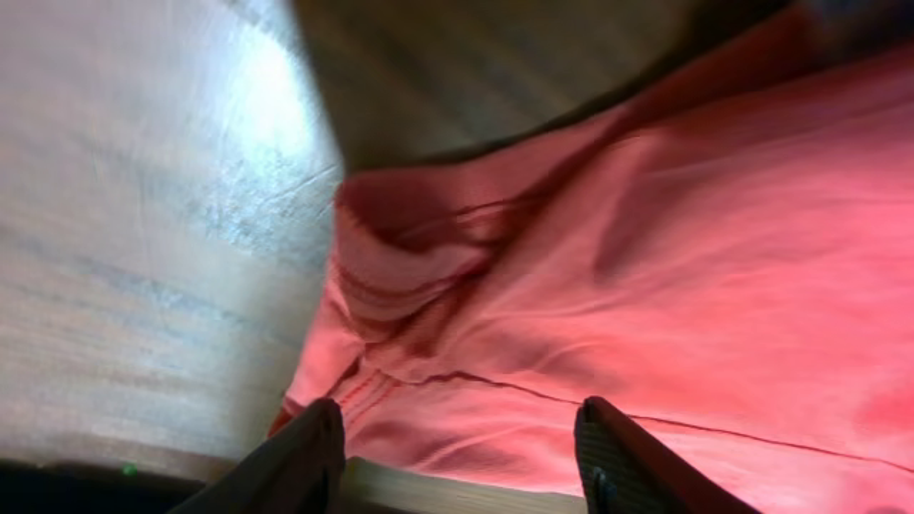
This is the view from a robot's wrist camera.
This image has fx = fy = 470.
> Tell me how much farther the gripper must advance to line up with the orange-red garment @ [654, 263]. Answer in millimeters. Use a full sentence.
Ignoring sideways offset, the orange-red garment @ [654, 263] is ahead of the fingertips along the approach axis by 22 mm.
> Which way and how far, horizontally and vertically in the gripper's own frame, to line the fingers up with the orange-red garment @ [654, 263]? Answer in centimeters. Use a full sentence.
The sideways and vertical offset from the gripper's axis to the orange-red garment @ [654, 263] is 4.4 cm to the right and 2.6 cm up.
